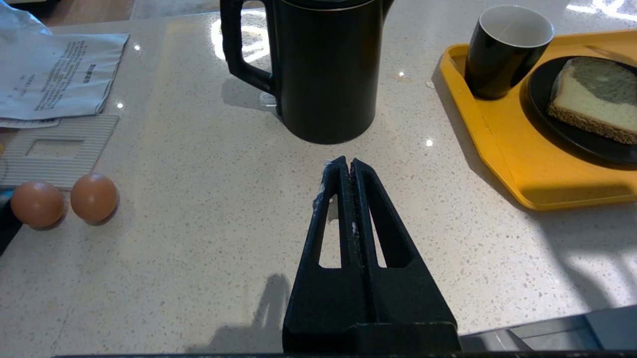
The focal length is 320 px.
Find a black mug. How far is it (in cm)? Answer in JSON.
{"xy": [514, 33], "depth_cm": 42.8}
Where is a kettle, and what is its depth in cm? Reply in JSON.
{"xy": [324, 31], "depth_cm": 29.4}
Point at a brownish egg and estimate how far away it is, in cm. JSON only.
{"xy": [36, 198], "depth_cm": 34.5}
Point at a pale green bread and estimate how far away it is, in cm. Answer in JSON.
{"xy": [593, 95], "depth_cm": 43.4}
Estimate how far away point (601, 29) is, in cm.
54.9
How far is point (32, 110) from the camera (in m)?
0.447
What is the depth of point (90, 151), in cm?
41.2
